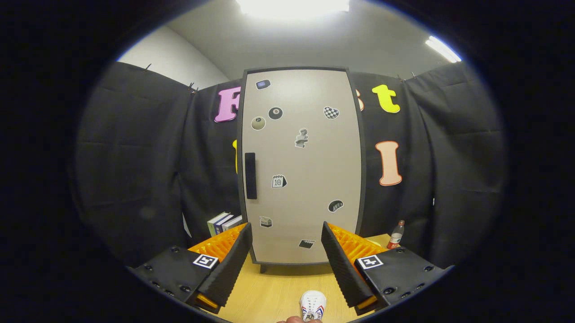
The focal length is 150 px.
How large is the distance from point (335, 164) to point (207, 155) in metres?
0.840

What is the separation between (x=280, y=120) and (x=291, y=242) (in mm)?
443

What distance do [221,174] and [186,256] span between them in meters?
0.889

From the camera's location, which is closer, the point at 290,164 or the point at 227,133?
the point at 290,164

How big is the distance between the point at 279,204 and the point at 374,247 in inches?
13.82

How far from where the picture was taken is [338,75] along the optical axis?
384 millimetres

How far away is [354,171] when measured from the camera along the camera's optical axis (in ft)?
1.301

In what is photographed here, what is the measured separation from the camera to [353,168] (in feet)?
1.300

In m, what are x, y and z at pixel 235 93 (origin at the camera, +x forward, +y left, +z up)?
(0.903, 0.412, 0.626)

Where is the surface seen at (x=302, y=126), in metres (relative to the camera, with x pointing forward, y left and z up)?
(0.398, -0.031, 0.131)

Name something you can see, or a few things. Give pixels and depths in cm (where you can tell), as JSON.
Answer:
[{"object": "cabinet", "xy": [302, 166], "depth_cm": 40.4}, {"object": "handle", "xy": [251, 176], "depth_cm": 39.0}, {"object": "shoe", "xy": [313, 305]}, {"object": "bottle", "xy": [395, 234], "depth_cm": 55.3}, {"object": "wooden table", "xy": [270, 291]}]

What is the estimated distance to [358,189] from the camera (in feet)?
1.310

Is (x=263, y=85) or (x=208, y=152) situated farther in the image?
(x=208, y=152)

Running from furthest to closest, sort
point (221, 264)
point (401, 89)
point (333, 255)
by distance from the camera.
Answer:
point (401, 89), point (333, 255), point (221, 264)

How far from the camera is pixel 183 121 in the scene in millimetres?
881

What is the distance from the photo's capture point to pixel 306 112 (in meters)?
0.395

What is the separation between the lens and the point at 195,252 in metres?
0.066

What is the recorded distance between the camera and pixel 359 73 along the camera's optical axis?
2.520 feet
